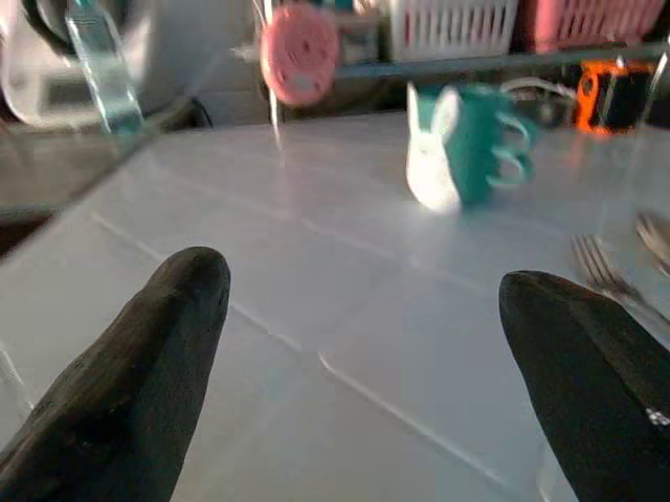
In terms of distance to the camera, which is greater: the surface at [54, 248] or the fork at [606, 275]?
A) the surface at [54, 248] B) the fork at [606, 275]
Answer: A
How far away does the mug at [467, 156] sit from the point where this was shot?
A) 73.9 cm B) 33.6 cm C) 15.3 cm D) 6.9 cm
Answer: B
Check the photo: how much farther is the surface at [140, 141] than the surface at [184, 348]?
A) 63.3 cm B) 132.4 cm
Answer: A
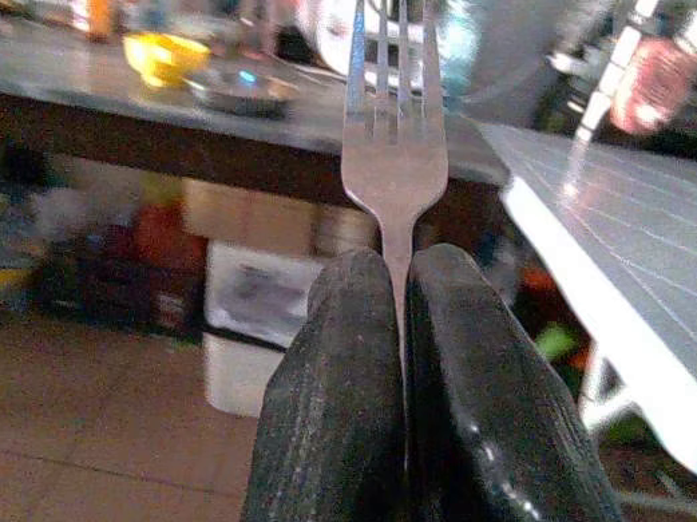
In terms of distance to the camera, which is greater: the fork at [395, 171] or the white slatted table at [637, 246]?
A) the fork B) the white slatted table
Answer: B
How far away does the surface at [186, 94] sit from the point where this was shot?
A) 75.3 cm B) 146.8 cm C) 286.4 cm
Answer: A
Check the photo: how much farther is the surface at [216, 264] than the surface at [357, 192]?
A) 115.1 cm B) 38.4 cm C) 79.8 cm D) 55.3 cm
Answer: A
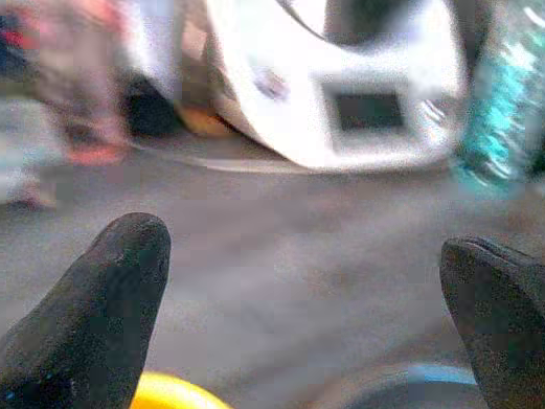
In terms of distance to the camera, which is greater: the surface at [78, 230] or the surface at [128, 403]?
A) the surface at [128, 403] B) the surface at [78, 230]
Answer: B
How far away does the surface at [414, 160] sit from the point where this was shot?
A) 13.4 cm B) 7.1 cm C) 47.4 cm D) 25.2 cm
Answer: C
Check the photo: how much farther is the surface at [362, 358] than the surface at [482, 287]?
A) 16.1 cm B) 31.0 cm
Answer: A
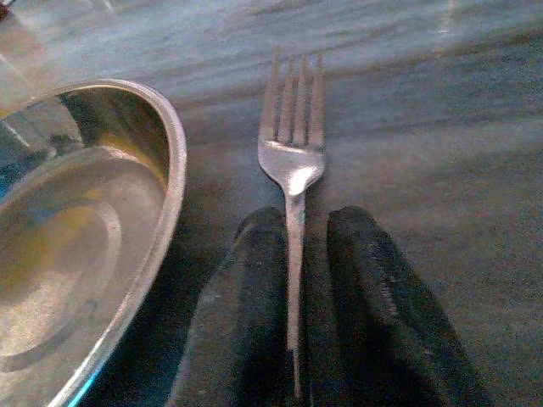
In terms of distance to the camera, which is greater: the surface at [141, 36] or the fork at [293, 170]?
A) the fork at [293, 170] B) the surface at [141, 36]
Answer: B
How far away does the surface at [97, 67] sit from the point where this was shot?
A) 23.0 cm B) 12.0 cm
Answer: A
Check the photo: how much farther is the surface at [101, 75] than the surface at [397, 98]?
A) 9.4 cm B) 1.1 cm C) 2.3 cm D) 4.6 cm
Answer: A
